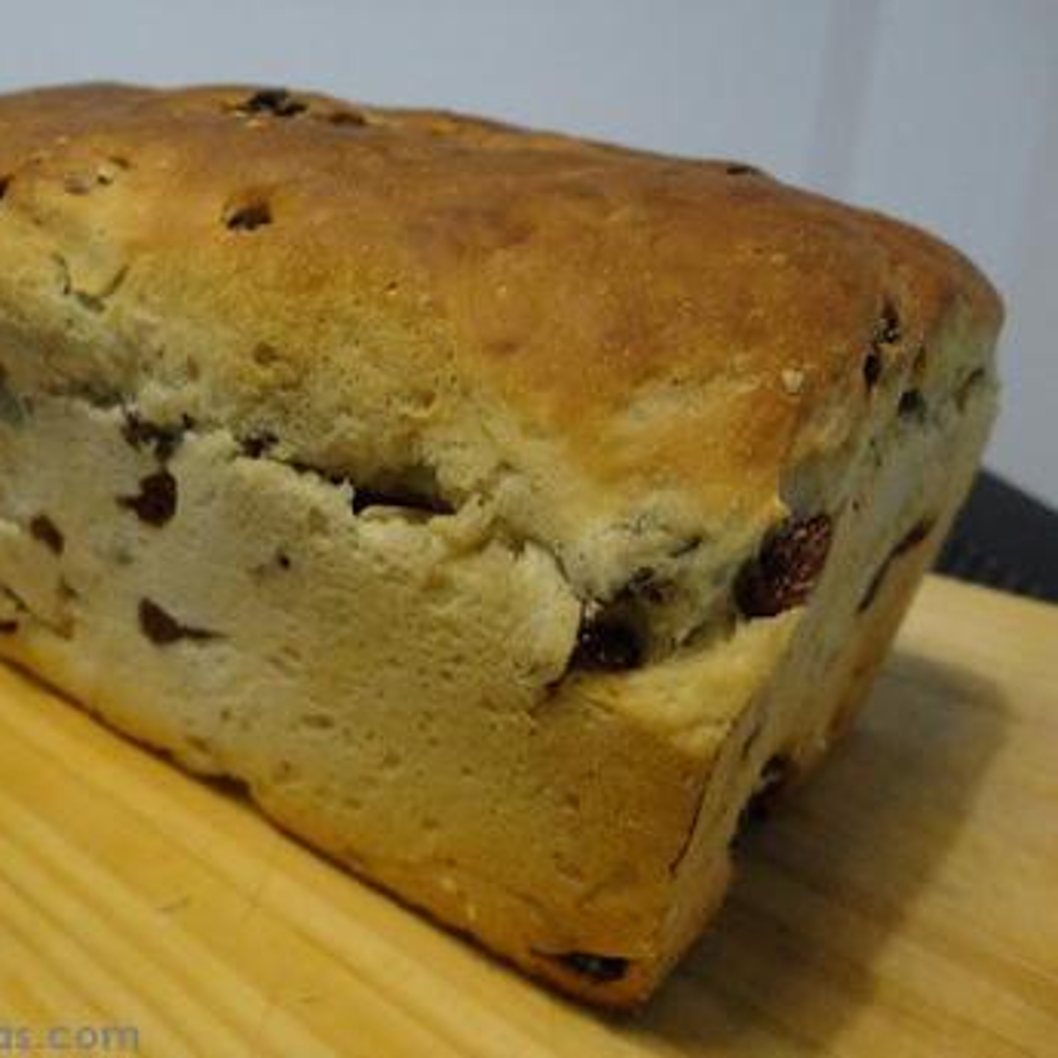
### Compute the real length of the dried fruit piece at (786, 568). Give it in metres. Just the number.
0.017

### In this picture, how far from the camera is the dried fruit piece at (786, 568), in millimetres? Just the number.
259

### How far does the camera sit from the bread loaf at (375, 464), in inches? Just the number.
11.2

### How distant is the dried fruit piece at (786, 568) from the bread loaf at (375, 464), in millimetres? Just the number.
61

